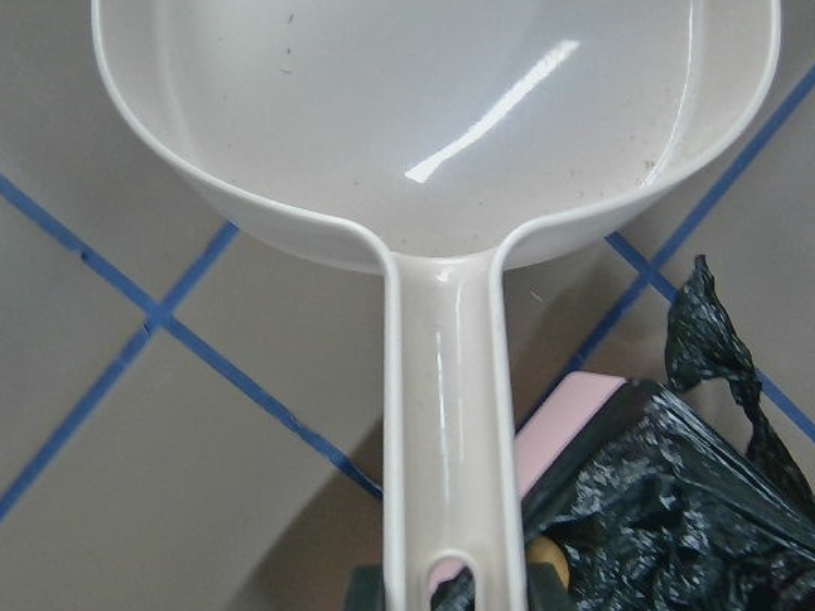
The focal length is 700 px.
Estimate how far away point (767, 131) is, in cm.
47.2
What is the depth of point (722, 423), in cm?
48.9
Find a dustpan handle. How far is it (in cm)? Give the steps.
Position in the image: (450, 472)
Edge pixels: (385, 483), (514, 483)
Apparent size = 514 − 385 = 129 px
True size ≈ 2.7 cm
Distance from the camera = focal length × true size / apparent size = 700 × 2.7 / 129 = 14.7 cm
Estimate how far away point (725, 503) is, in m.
0.36
